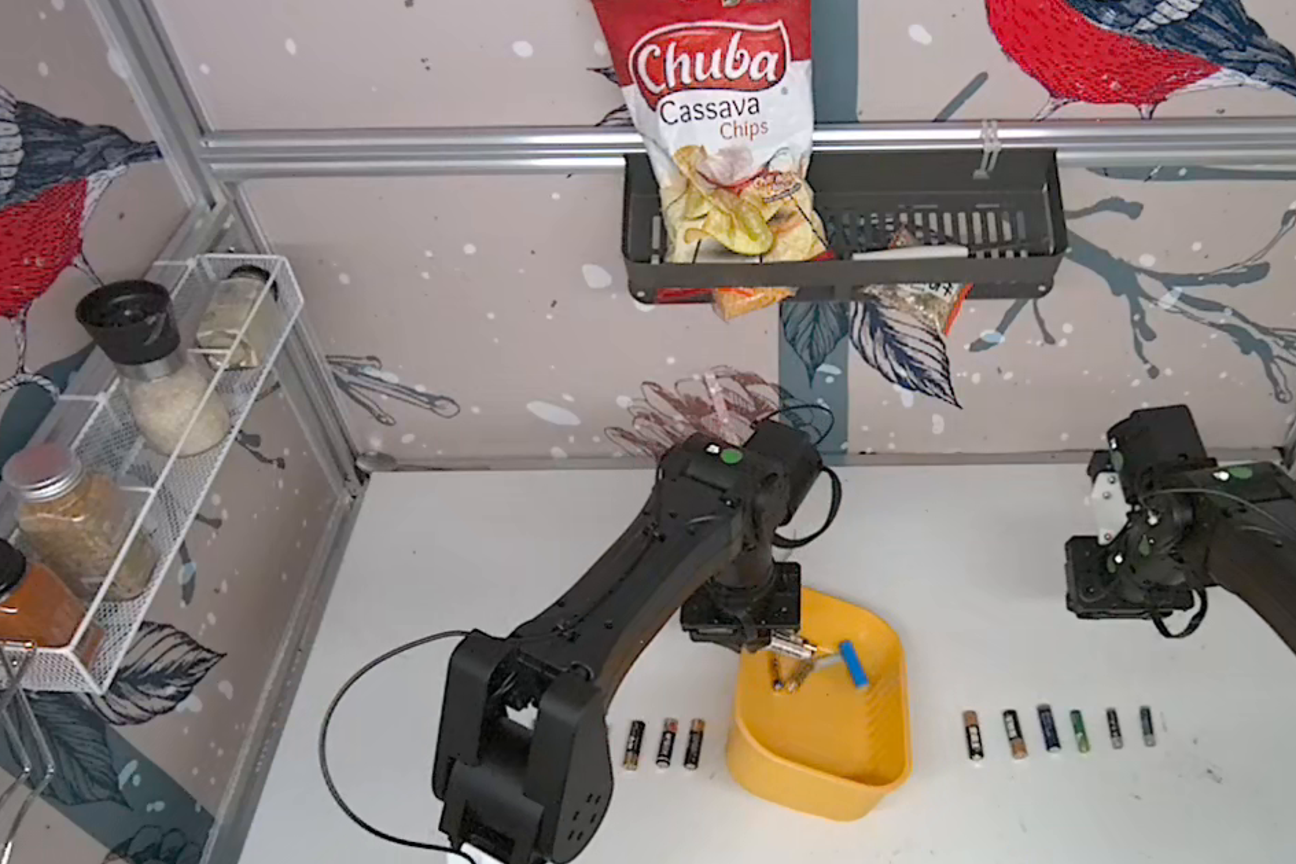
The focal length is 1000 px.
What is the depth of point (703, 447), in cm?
71.1
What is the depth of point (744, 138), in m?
0.862
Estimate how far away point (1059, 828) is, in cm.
93.4
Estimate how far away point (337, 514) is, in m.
1.261
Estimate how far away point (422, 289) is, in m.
1.099
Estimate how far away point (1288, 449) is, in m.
1.263
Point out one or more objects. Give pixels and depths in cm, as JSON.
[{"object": "red cassava chips bag", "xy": [731, 140], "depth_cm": 86.0}]
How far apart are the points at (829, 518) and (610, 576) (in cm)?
24.2
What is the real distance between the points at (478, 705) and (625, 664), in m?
0.089
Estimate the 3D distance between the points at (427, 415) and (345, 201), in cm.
29.1
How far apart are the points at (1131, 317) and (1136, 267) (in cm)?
7.0
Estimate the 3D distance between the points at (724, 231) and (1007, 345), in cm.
44.9
